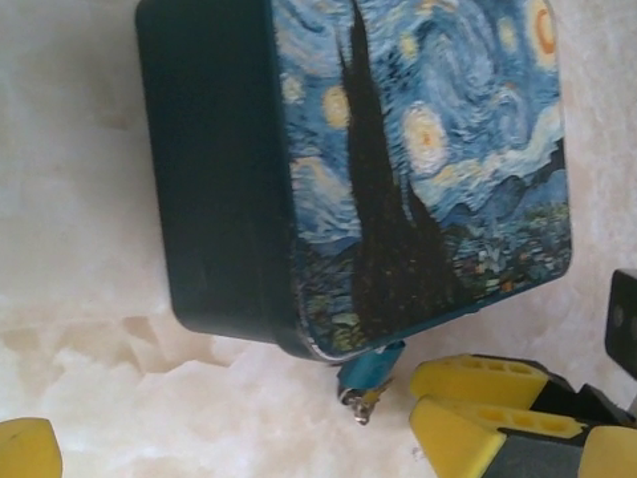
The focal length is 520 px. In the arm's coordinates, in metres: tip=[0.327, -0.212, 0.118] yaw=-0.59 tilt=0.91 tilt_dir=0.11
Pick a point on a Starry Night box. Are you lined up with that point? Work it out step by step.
Starry Night box: at (353, 94)
Spot straight below the gripper: (92, 381)
Gap right in the picture: about 0.038 m
Gap up in the picture: about 0.085 m
Picture right, in the arm's axes = (cos(yaw), sin(yaw)) = (cos(-0.59), sin(-0.59)) = (0.831, -0.556)
Picture up, in the arm's axes = (-sin(yaw), cos(yaw)) = (0.556, 0.831)
Move = gap right * picture right + gap up * picture up = 0.038 * (0.831, -0.556) + 0.085 * (0.556, 0.831) = (0.079, 0.050) m
New position = tip + move = (0.327, -0.212) + (0.079, 0.050) = (0.406, -0.162) m
Length of the move = sqrt(0.079^2 + 0.050^2) = 0.093 m
Lined up (within 0.02 m)? 0.093 >= 0.02, so no
